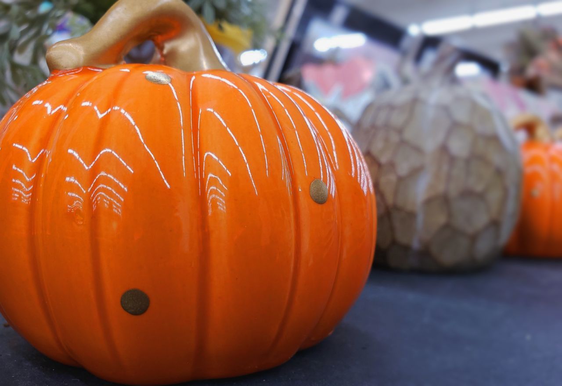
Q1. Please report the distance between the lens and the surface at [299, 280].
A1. Somewhere near 523 mm.

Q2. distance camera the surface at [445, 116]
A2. Close to 760 mm.

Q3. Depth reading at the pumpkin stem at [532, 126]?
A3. Looks like 916 mm.

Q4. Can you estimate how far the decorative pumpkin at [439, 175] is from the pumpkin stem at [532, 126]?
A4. Best guess: 231 mm.

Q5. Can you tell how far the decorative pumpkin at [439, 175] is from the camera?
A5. Close to 749 mm.

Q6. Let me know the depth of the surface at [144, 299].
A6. Close to 502 mm.

